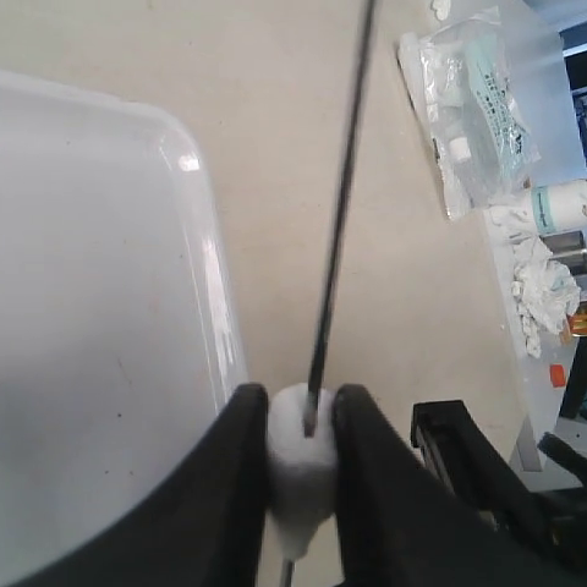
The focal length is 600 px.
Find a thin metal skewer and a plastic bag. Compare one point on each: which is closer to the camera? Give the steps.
Thin metal skewer: pixel (365, 42), depth ~ 53.3 cm
Plastic bag: pixel (454, 67), depth ~ 67.9 cm
Comparison: 53.3 < 67.9
Closer: thin metal skewer
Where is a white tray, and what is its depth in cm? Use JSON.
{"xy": [73, 345], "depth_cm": 23.3}
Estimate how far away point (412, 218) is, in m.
0.58
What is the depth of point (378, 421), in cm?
9.9
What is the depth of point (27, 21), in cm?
24.9
